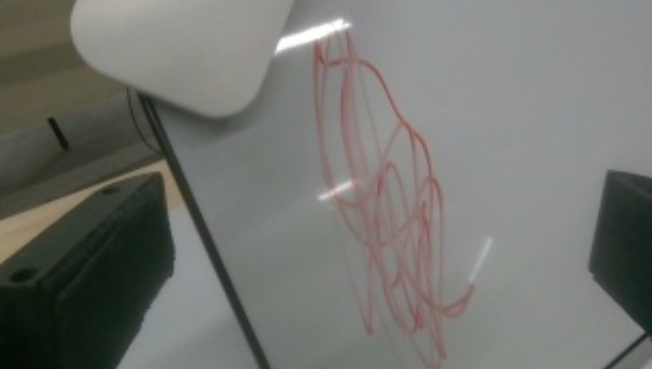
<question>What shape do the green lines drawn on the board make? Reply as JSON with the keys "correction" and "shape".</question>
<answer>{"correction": "The lines are red, not green.", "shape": "a messy tangle of loops and strokes"}</answer>
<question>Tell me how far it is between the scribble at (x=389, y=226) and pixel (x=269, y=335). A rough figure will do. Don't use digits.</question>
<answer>six centimetres</answer>
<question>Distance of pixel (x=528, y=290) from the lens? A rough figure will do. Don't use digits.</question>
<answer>twenty-two centimetres</answer>
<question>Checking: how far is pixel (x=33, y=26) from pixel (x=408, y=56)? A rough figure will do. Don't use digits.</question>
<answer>one hundred thirty-four centimetres</answer>
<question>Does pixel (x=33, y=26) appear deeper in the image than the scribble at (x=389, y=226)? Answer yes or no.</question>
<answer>yes</answer>
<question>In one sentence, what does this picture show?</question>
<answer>It shows a gripper's view of a shiny whitish board with a red scribble on it.</answer>
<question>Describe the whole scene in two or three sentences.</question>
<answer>A glossy whitish board with a dark edge has a tangle of red looping lines drawn on it, and bright streaks of light reflect off its surface. A smooth, pale object with rounded corners is at the top left, and dark gripper fingers come in from the left and right sides.</answer>
